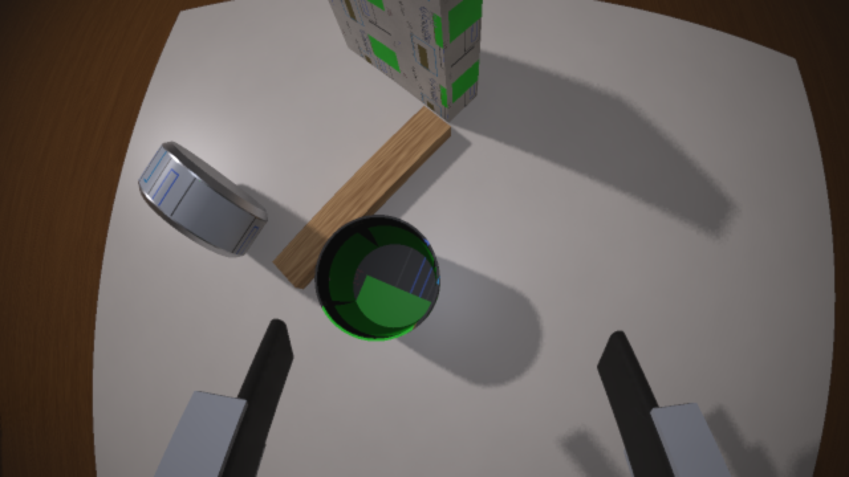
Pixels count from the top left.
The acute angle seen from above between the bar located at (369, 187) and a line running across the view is 47 degrees.
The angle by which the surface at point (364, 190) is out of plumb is 90 degrees.
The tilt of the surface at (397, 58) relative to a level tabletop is 90 degrees.
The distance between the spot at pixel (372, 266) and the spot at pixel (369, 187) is 5.0 centimetres.
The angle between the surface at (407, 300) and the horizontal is 0 degrees.
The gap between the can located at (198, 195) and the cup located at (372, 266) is 5.2 centimetres.
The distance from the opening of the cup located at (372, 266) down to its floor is 5.8 centimetres.
